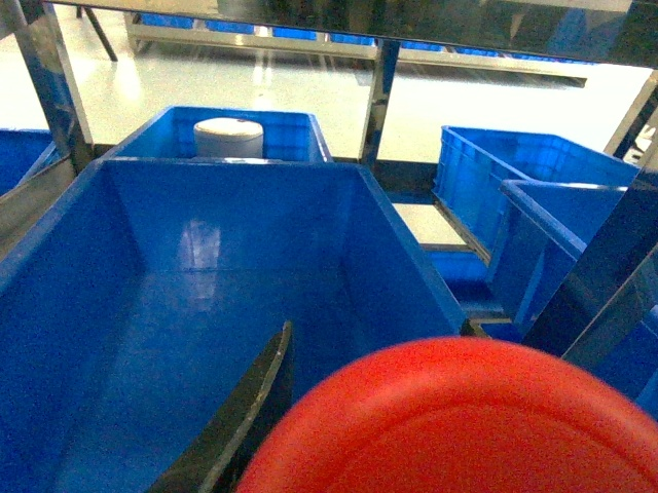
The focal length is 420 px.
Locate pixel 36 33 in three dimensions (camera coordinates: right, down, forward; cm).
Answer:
(-52.4, -39.0, 72.6)

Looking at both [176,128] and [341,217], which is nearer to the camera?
[341,217]

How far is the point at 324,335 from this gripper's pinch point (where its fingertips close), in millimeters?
437

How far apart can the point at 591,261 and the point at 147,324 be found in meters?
0.48

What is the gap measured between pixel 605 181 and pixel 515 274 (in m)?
0.47

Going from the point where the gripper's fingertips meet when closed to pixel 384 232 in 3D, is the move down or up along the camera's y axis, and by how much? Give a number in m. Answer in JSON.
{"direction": "up", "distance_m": 0.048}

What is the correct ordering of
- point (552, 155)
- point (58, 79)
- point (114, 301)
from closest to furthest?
point (114, 301) < point (58, 79) < point (552, 155)

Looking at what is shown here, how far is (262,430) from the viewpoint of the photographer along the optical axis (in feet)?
0.23

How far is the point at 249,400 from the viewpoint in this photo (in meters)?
0.07

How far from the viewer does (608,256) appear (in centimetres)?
26.3

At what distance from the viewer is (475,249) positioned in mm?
849

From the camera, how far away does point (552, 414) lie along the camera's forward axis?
0.07 m

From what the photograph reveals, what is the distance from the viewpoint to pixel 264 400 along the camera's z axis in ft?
0.24

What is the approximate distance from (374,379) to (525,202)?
0.55 meters

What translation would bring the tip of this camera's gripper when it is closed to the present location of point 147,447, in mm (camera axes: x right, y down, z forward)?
(-186, 157, 287)

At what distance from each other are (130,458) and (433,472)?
406 mm

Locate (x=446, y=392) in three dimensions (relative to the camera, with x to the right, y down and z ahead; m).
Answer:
(0.017, 0.021, 0.063)

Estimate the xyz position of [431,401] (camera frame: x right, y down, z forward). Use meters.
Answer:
(0.014, 0.022, 0.062)

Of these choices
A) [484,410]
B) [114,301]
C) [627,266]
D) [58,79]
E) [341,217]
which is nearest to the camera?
[484,410]

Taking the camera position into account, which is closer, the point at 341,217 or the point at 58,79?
the point at 341,217

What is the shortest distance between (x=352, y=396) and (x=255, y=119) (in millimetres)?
941

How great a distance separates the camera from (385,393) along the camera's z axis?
0.206 ft

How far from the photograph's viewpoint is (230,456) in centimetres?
6.3

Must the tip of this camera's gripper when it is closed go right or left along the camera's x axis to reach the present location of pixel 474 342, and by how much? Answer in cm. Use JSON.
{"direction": "right", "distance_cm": 2.1}

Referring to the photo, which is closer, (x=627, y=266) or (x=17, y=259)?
(x=627, y=266)

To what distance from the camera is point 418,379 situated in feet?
0.21

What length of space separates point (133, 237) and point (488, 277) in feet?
1.75
